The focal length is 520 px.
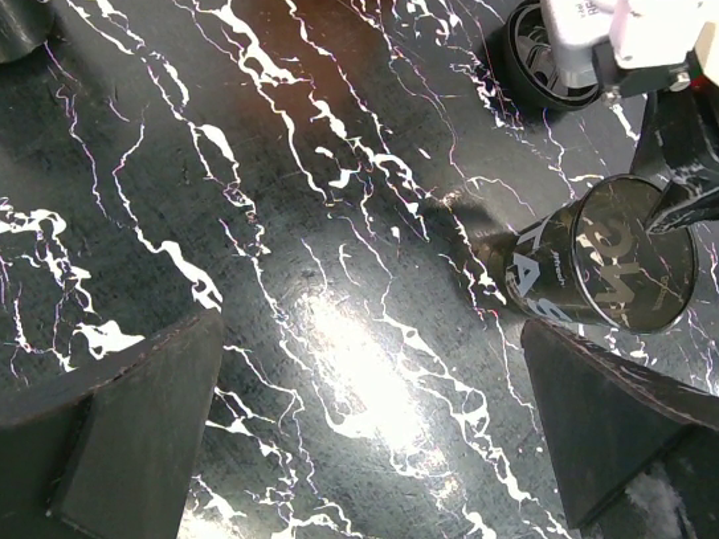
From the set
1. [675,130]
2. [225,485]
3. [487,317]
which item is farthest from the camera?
[487,317]

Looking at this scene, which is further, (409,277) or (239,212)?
(409,277)

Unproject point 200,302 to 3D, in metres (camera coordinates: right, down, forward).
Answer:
(-0.089, 0.019, 0.294)

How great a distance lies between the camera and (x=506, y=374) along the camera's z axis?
0.34 metres

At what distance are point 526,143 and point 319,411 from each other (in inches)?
9.39

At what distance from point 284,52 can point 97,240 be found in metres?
0.16

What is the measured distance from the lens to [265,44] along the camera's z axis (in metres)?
0.33

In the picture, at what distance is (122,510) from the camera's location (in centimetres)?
9.3

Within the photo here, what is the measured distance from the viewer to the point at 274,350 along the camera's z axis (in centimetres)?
30.3

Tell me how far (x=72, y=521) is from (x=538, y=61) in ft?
1.32

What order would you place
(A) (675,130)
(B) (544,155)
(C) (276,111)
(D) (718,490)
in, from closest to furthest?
1. (D) (718,490)
2. (A) (675,130)
3. (C) (276,111)
4. (B) (544,155)

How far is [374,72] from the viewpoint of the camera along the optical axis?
344 millimetres

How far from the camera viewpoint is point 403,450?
0.32 m

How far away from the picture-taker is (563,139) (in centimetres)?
38.4

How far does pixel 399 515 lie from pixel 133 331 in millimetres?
188

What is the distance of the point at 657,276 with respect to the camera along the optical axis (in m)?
0.28

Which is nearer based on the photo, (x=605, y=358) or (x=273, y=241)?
(x=605, y=358)

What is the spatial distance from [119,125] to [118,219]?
0.05 meters

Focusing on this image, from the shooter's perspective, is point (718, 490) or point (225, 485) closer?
point (718, 490)

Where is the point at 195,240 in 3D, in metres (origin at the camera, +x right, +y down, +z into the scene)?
(-0.093, -0.017, 0.298)

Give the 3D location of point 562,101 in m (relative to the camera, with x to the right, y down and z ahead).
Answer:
(0.144, -0.119, 0.356)

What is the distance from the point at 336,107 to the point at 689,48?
22.2 cm

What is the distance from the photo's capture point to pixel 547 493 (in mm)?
342
